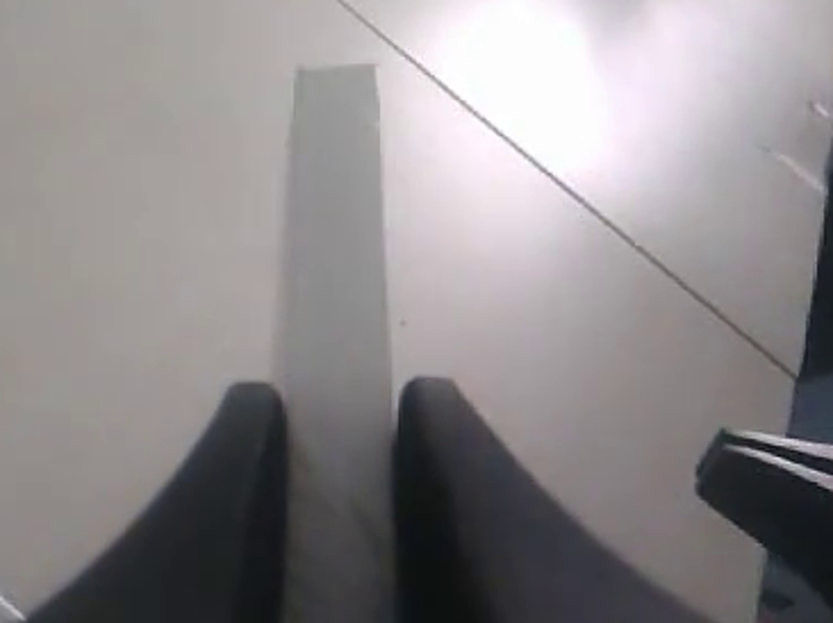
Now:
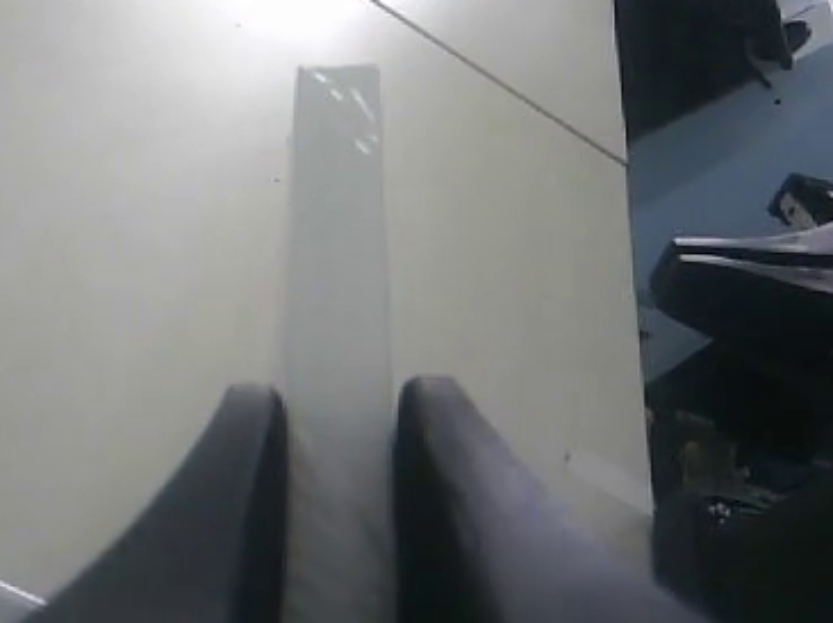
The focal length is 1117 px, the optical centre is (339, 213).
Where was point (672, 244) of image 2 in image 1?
[724, 432]
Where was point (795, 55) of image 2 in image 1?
out of view
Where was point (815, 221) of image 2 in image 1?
out of view
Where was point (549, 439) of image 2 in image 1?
out of view
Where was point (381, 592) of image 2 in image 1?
on the gripper
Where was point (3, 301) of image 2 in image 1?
[120, 378]
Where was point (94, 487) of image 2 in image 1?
hidden
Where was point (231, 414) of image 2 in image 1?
on the gripper
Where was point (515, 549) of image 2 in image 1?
on the gripper
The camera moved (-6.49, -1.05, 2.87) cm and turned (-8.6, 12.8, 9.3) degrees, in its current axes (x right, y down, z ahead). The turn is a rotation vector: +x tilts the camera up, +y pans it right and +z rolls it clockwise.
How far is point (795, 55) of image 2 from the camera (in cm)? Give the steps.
Match in image 1: out of view, so can't triangulate
Depth by eye ≈ 122.6 cm
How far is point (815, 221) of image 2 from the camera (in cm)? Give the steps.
Match in image 1: out of view, so can't triangulate
Depth by eye ≈ 43.1 cm
